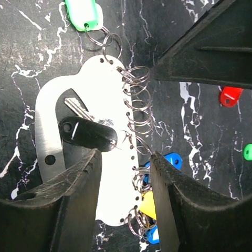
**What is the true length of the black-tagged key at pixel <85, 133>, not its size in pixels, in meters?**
0.052 meters

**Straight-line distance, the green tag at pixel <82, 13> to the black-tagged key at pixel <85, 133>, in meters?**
0.091 meters

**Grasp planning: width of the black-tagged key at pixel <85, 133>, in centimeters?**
2.2 centimeters

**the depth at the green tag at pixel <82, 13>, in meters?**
0.169 meters

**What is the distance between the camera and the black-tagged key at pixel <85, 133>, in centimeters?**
18.4 centimeters

